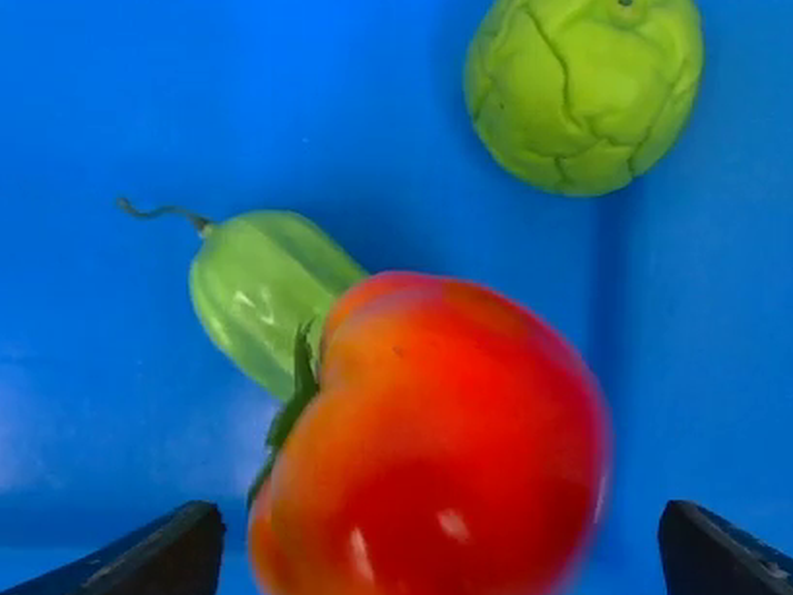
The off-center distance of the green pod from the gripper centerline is 5 centimetres to the left.
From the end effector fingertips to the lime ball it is 12 centimetres.
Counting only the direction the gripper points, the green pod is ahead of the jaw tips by 9 centimetres.
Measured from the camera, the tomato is 15 centimetres away.
